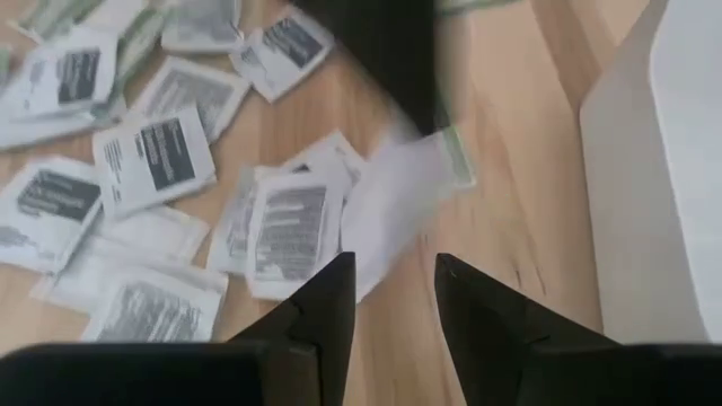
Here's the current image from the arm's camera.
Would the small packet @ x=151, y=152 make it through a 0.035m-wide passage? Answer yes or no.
No.
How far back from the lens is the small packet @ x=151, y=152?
Maybe 7.4in.
